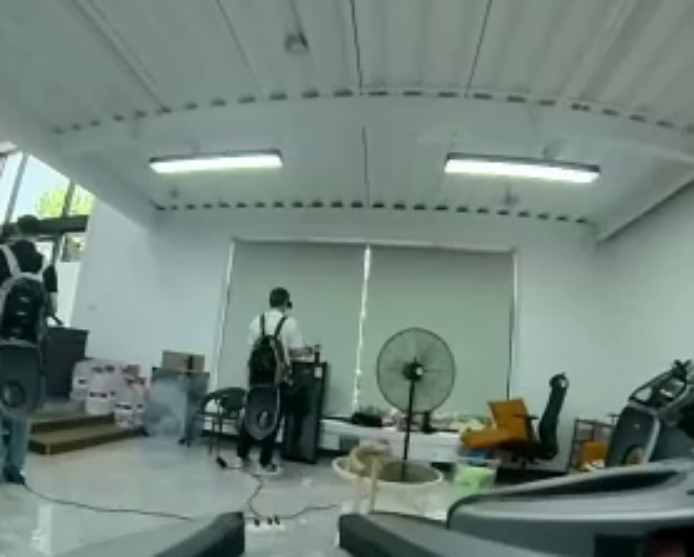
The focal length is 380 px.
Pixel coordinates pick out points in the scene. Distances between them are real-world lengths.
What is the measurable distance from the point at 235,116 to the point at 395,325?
12.508ft

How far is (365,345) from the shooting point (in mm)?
5869

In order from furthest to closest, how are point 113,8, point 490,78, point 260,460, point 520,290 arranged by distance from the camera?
point 520,290
point 260,460
point 490,78
point 113,8

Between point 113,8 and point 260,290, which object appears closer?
point 113,8

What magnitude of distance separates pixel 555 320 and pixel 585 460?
6.986 feet

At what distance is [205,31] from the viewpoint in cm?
261.4

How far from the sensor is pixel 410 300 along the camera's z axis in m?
5.950

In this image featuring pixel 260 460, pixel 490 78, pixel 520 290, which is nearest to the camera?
pixel 490 78

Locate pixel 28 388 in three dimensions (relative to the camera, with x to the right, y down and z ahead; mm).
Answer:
(-2315, 766, 2104)

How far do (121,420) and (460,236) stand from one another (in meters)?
5.884

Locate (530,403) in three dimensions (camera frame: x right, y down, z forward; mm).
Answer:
(2868, 1858, 5429)

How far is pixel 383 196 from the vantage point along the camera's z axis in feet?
18.098

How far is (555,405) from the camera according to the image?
4704 millimetres

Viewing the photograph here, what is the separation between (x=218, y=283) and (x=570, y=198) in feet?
17.916

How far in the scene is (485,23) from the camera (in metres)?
2.508

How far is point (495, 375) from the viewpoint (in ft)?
18.547

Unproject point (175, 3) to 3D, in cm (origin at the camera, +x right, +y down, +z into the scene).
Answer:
(-118.5, -207.7, 232.4)

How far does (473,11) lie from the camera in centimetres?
240.8

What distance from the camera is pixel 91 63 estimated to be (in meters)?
2.782

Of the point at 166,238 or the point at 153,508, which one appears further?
the point at 166,238

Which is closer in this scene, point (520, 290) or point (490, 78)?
point (490, 78)

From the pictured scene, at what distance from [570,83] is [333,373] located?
4821 mm

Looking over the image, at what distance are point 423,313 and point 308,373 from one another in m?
2.056
